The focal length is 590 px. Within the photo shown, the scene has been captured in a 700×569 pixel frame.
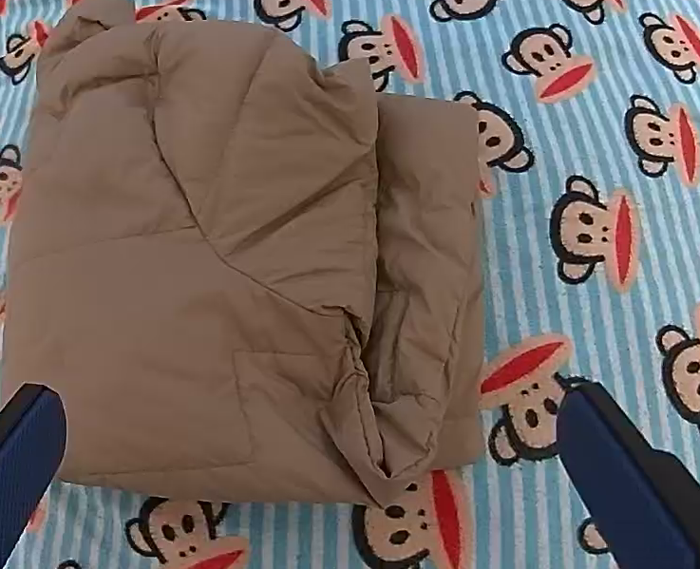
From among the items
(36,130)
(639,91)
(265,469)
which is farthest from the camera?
(639,91)

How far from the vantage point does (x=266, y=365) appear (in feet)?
0.93

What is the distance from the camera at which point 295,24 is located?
0.47 m

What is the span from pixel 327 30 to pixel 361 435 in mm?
357

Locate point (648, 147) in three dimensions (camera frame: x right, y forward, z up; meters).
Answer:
(0.240, 0.411, 0.103)

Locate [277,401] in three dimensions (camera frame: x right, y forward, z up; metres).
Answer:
(-0.034, 0.276, -0.057)

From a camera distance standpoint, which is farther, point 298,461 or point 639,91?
point 639,91

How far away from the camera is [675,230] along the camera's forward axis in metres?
0.39

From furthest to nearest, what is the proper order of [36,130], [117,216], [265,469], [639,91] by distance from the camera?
[639,91] > [36,130] > [117,216] > [265,469]

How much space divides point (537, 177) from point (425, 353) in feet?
0.63

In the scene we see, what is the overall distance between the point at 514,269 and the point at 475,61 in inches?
7.31

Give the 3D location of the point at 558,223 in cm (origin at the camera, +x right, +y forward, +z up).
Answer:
(14.8, 39.3, 4.0)

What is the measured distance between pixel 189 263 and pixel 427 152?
148mm

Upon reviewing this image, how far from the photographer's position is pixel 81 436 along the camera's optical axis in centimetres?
26.0

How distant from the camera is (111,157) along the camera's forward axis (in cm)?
31.3

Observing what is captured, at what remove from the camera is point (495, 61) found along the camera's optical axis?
44.9cm

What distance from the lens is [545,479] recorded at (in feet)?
1.07

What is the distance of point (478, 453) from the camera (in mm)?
334

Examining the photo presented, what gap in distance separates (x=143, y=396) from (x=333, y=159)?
158mm

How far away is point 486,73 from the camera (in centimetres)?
44.6

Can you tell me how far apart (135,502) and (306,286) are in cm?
19.3

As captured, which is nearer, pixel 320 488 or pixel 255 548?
pixel 320 488

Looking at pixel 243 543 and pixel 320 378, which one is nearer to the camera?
pixel 320 378
